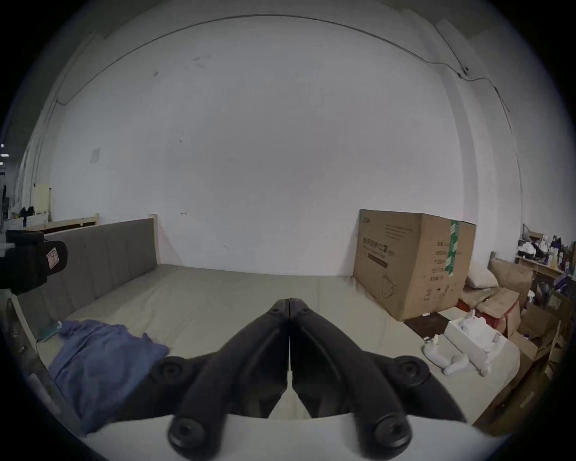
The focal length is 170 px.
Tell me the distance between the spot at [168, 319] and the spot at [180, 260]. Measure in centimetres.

I get 69.5 cm.

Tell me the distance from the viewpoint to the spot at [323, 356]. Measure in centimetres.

About 5.9 cm.

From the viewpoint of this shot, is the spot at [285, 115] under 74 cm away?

No.

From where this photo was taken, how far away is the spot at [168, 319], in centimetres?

I'd estimate 51.1 cm.

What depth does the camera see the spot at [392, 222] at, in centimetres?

That's 75.9 cm.

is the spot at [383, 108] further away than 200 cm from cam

No.

